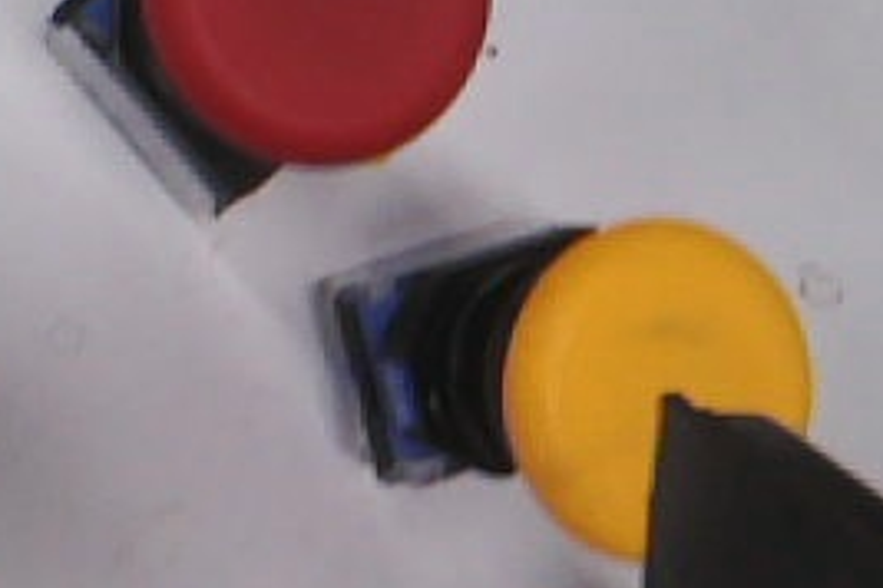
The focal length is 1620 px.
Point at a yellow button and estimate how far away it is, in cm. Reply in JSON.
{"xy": [649, 308], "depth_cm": 18.7}
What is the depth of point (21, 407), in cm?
23.8
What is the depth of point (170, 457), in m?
0.24
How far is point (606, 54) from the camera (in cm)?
26.8
